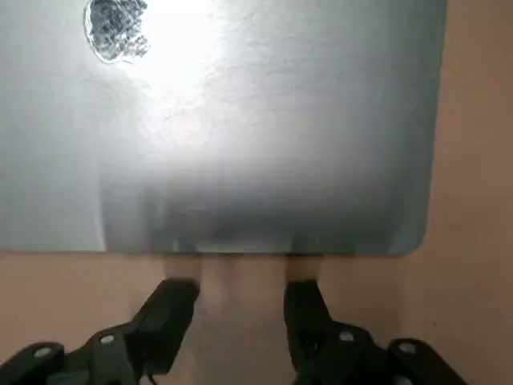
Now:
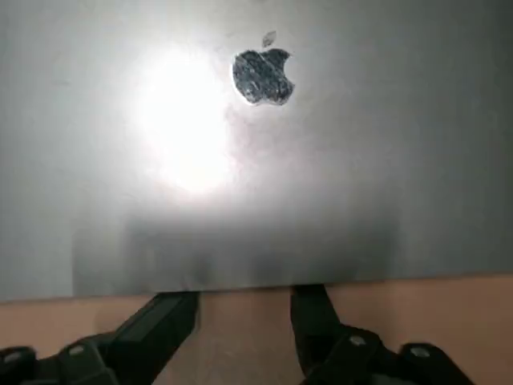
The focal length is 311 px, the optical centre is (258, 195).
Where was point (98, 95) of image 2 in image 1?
out of view
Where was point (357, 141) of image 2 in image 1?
out of view
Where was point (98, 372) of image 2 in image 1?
on the gripper
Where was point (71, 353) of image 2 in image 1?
on the gripper
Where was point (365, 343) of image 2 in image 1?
on the gripper
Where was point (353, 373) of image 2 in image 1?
on the gripper
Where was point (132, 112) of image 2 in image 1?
out of view
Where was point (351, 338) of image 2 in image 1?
on the gripper
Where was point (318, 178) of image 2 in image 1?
out of view
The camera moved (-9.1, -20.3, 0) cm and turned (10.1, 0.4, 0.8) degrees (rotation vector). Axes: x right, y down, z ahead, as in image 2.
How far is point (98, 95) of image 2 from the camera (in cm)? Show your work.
In image 1: out of view, so can't triangulate
Depth by eye: about 13.7 cm
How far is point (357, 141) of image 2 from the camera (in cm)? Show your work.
In image 1: out of view, so can't triangulate
Depth by eye: about 13.9 cm
